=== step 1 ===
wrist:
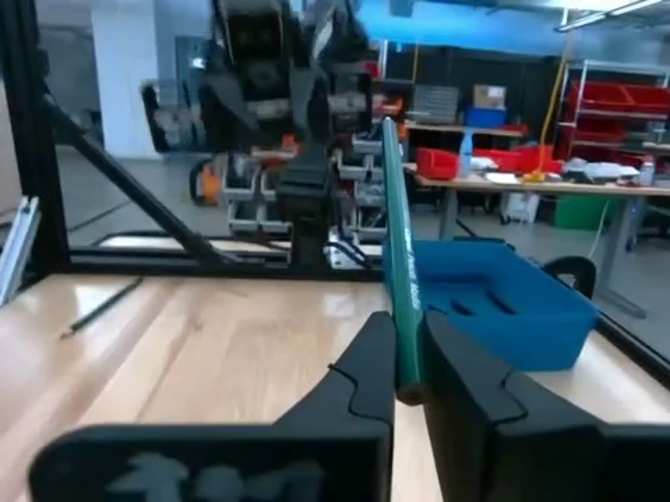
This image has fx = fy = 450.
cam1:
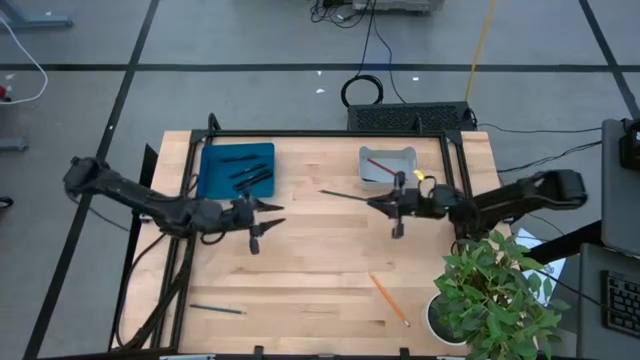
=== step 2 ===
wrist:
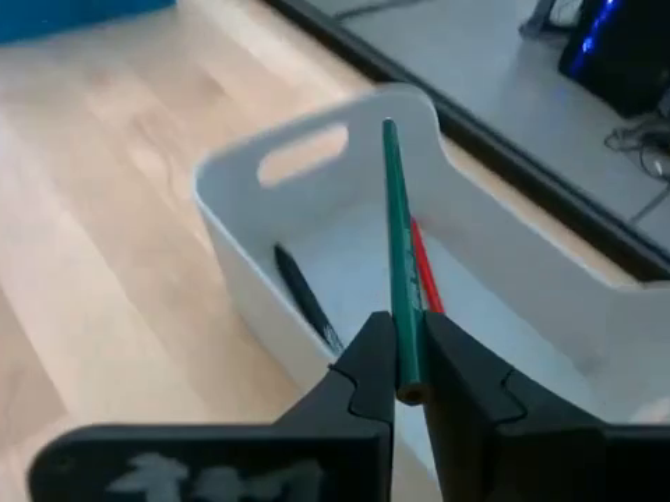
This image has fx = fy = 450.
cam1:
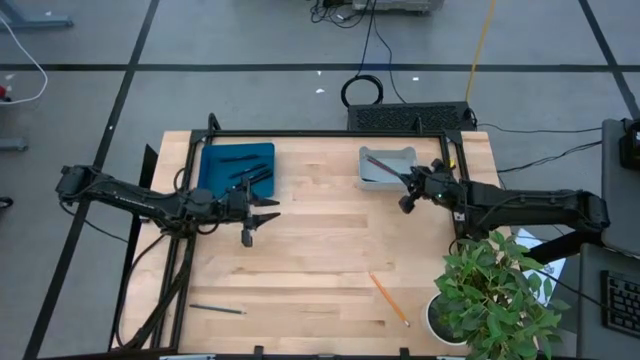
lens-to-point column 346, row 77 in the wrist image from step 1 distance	39.0 cm.
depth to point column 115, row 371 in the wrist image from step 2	21.6 cm.
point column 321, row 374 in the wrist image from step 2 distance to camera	17.9 cm.
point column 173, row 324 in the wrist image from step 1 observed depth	51.9 cm.
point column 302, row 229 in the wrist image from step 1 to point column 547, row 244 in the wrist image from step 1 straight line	342.1 cm.
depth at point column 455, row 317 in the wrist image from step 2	24.9 cm.
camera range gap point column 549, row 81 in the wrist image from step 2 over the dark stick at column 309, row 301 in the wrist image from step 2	184.3 cm.
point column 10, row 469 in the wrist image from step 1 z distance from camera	31.5 cm.
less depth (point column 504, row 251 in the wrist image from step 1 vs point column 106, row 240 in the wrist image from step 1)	Point column 504, row 251 in the wrist image from step 1.
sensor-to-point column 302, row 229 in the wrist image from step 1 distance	65.9 cm.
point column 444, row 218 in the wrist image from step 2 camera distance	26.8 cm.
